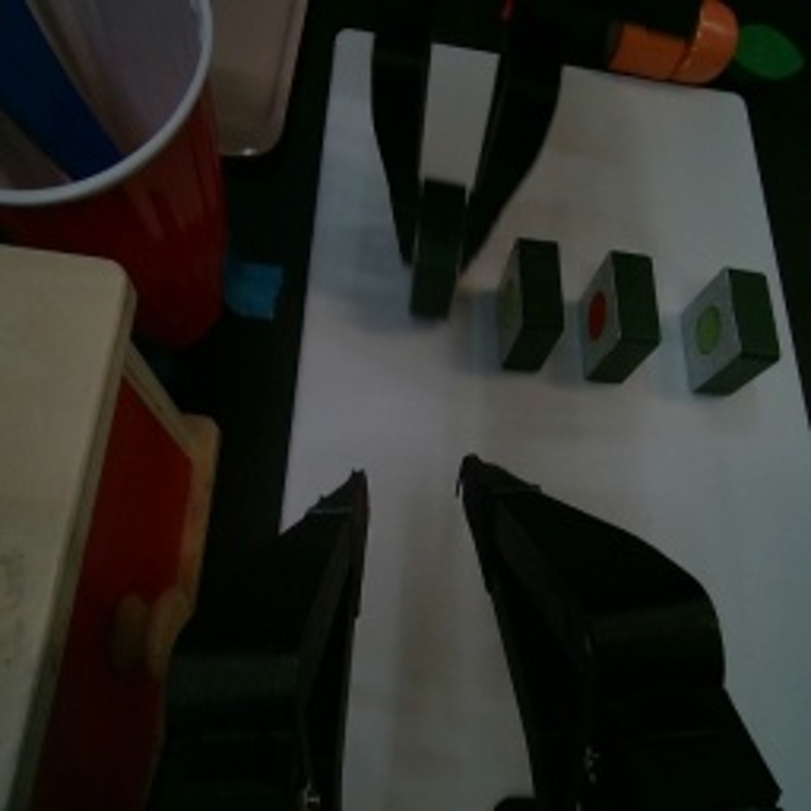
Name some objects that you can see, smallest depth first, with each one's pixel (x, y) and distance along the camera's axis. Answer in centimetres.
wooden box with drawer: [106, 486], 13.4 cm
red plastic cup: [159, 213], 15.6 cm
blue plastic object: [36, 90], 16.2 cm
blue tape piece: [251, 289], 23.6 cm
white board: [666, 172], 27.6 cm
clear plastic tray: [258, 42], 27.6 cm

